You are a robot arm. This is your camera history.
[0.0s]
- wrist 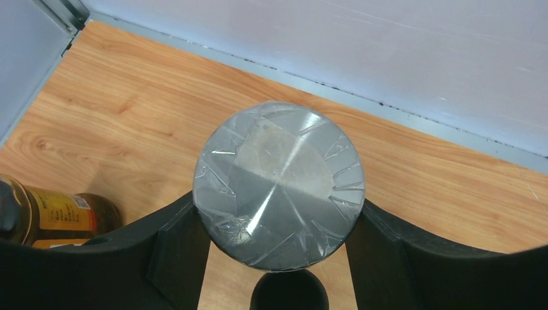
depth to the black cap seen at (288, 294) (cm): 14.4
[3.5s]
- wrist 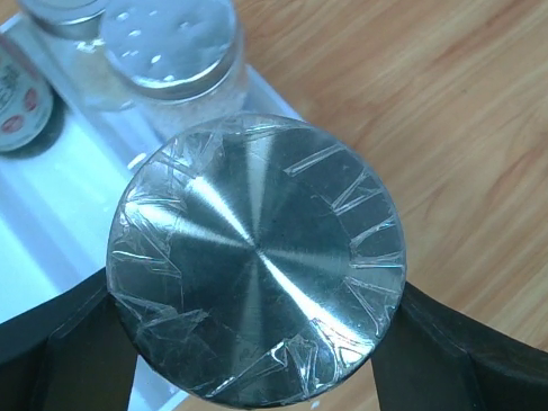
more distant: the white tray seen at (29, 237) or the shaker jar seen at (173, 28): white tray
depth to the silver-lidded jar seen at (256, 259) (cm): 10.3
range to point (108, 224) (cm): 33.1
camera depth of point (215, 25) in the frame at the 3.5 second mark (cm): 19.6
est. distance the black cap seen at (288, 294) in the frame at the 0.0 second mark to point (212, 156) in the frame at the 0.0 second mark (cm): 8.4
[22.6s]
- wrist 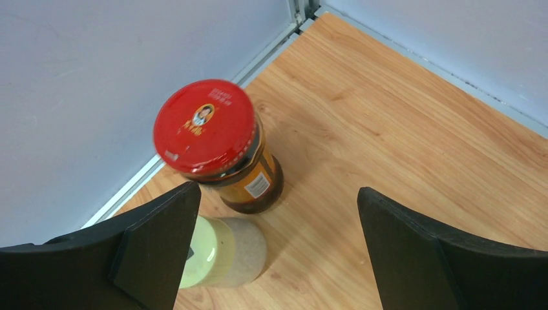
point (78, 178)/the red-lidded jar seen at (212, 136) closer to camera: red-lidded jar seen at (212, 136)
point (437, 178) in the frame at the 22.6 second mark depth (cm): 26.2
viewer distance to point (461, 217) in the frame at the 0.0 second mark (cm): 25.4
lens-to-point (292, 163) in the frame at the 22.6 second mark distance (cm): 29.6
